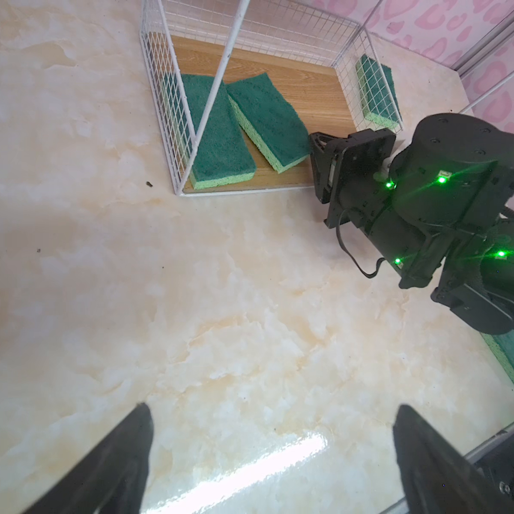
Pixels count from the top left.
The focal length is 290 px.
**Question:** I need the distance from the fingertips to the green sponge at [271, 124]. Use meters.
**Answer:** About 0.32 m straight-line.

